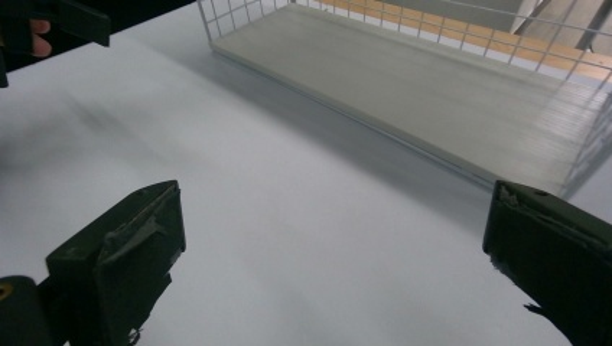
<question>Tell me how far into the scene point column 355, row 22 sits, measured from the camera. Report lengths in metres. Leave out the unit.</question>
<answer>0.404</answer>
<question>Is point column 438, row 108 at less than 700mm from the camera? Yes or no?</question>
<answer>yes</answer>
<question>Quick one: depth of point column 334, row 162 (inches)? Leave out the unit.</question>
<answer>10.5</answer>
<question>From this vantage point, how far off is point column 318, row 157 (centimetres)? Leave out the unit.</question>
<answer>27.0</answer>
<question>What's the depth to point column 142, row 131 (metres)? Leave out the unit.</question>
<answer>0.308</answer>
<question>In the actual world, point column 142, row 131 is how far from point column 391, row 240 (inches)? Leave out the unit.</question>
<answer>10.0</answer>
